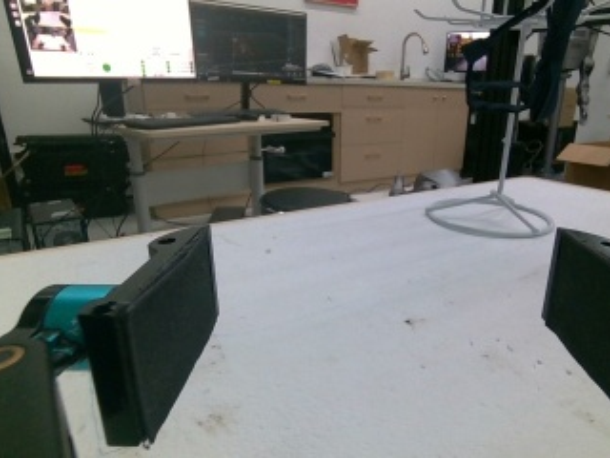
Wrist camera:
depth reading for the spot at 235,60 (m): 1.86
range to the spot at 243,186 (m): 2.13
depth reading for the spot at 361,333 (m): 0.24
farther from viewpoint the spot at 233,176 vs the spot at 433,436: spot at 233,176
